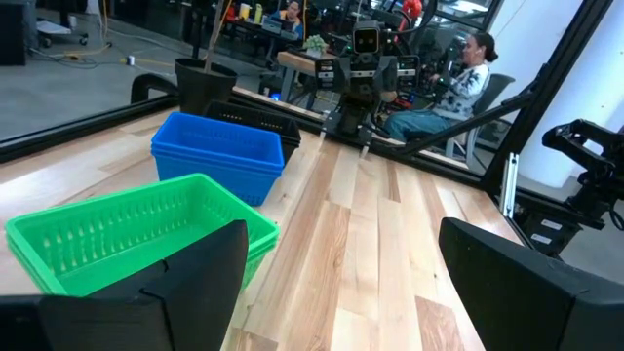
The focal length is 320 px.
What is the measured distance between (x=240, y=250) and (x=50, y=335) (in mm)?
60

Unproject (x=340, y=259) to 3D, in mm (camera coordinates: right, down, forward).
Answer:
(31, 97, 379)

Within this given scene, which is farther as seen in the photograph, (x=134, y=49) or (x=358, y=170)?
(x=134, y=49)

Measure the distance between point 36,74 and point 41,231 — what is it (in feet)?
10.678

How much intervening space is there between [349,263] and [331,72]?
0.367m

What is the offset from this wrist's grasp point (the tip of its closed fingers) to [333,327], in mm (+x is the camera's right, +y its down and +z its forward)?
(7, 117, 179)

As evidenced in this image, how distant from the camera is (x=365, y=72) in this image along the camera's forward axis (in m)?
0.574

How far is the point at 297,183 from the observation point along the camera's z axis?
1.702ft

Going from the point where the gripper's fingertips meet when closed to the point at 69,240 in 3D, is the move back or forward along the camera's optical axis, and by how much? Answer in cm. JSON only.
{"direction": "forward", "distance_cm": 13.6}

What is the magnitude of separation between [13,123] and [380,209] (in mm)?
2361

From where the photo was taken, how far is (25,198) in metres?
0.316

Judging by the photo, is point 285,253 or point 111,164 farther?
point 111,164

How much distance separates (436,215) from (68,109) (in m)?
2.635

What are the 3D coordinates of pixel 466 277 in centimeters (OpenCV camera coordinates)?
(4.4, 2.8, 9.1)

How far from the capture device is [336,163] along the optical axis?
64.6 centimetres

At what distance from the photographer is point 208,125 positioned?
1.513ft

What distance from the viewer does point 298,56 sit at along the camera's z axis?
2.060 metres

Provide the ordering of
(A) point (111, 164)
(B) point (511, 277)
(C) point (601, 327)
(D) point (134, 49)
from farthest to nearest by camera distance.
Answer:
(D) point (134, 49)
(A) point (111, 164)
(B) point (511, 277)
(C) point (601, 327)

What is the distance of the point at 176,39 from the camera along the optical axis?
15.892ft

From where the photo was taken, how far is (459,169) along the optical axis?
31.95 inches

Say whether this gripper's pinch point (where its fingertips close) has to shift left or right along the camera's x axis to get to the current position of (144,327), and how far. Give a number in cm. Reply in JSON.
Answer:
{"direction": "left", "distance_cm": 3.9}

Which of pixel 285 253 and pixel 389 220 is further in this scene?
pixel 389 220

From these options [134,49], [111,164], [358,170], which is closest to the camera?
[111,164]

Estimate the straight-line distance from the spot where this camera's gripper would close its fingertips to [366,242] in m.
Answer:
0.329

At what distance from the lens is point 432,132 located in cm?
237.1

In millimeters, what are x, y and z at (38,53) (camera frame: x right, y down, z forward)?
(-2618, -1188, 2958)

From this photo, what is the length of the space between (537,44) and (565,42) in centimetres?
379.7
